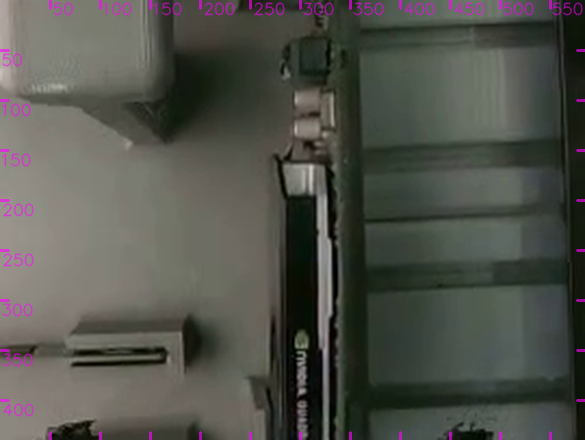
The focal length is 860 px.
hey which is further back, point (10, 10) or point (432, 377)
point (432, 377)
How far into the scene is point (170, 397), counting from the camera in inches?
10.9
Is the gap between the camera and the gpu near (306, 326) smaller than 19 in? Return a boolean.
true
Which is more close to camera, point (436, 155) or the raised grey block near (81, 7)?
raised grey block near (81, 7)
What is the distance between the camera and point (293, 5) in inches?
10.8
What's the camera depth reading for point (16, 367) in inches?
10.7
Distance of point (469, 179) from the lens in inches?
11.4
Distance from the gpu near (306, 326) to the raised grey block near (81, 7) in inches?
3.9
